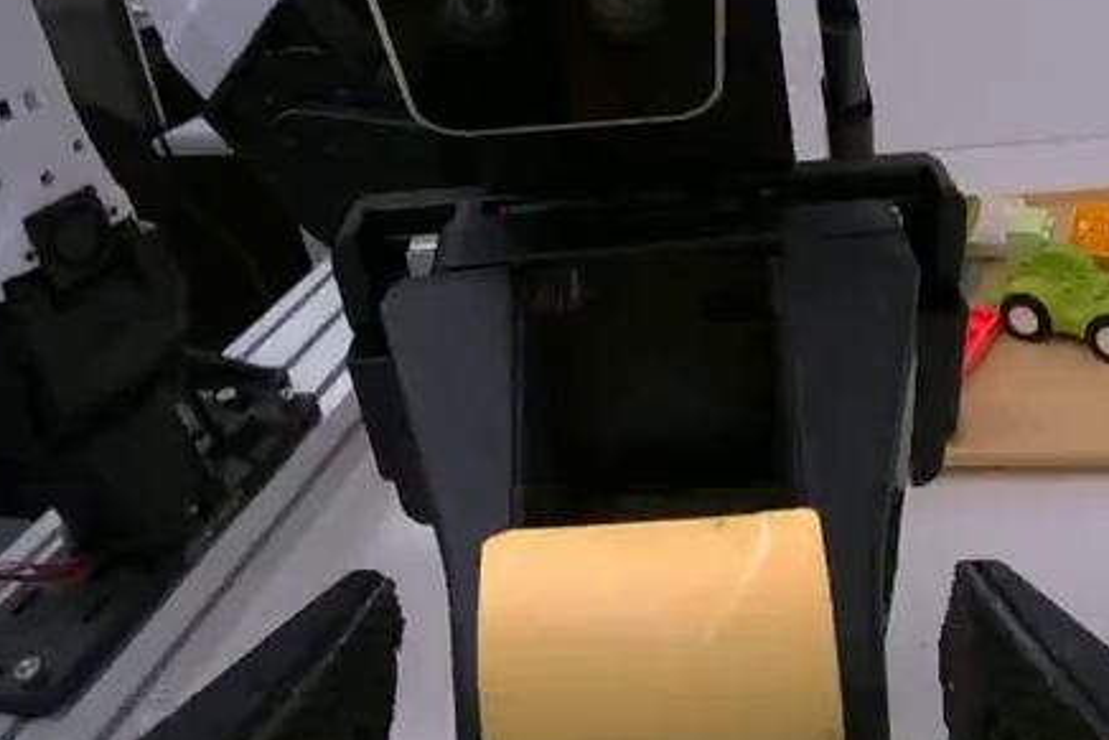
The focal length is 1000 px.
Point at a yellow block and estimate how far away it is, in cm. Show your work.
Location: (654, 657)
Edge pixels: (482, 705), (838, 680)
Size in pixels = √((838 - 482)² + (705 - 680)²) = 357 px
Actual size ≈ 3.1 cm
Distance = focal length · actual size / size in pixels = 1000 · 3.1 / 357 = 8.7 cm
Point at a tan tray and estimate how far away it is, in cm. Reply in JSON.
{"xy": [1044, 408], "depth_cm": 49.1}
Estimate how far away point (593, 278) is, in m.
0.145
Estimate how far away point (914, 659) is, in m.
0.381
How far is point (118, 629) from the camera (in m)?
0.409
